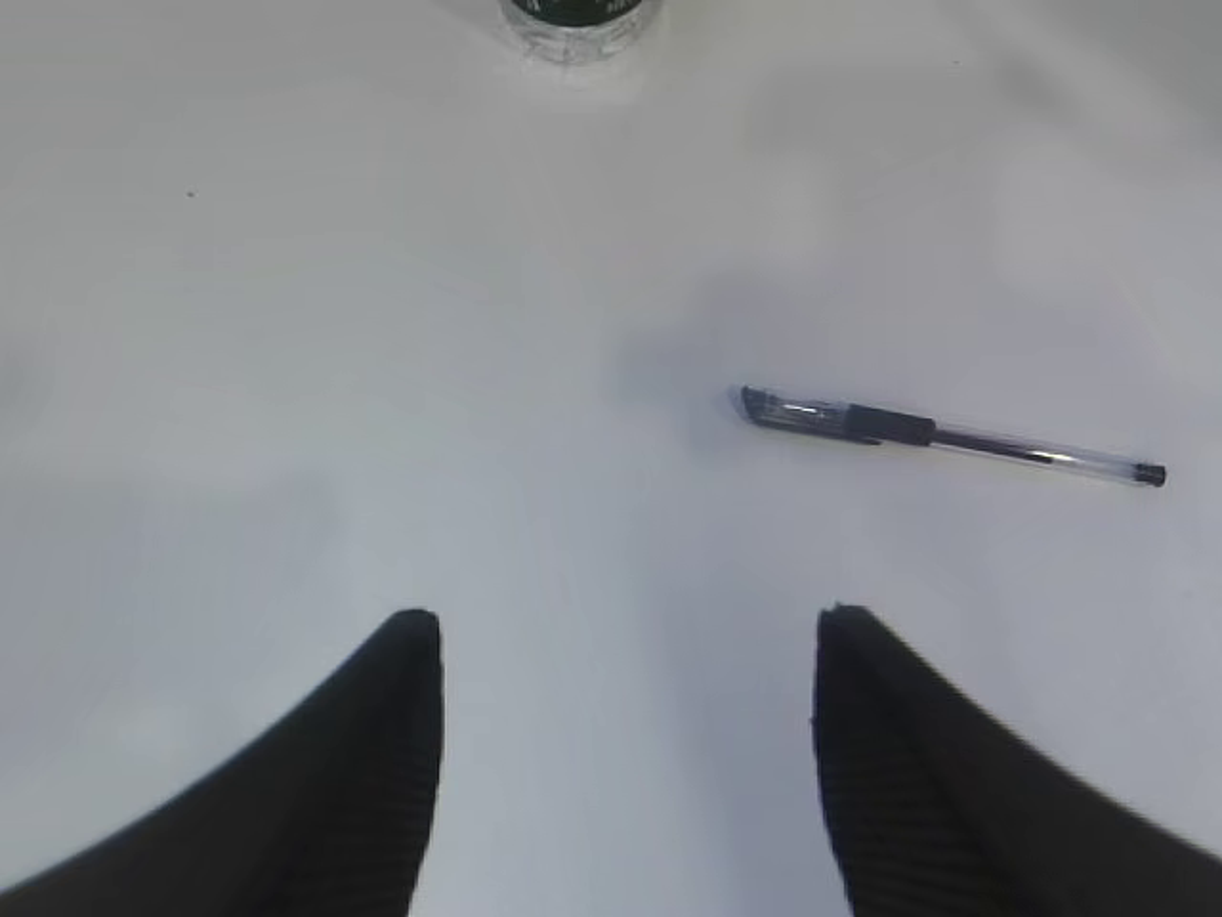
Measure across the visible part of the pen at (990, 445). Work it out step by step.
Physical size: about 14.9 cm
Opposite edges: (743, 404), (1165, 475)
Size in the image = sqrt((1165 - 743)^2 + (475 - 404)^2) = 428 px
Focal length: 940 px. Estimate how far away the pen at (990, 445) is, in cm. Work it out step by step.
Distance from the camera = focal length * physical size / size in the image = 940 * 14.9 / 428 = 32.7 cm
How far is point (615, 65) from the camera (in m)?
0.365
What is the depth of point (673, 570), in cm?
32.1
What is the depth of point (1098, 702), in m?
0.316
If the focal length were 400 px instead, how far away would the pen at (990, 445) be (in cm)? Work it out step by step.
Distance from the camera = focal length * physical size / size in the image = 400 * 14.9 / 428 = 13.9 cm
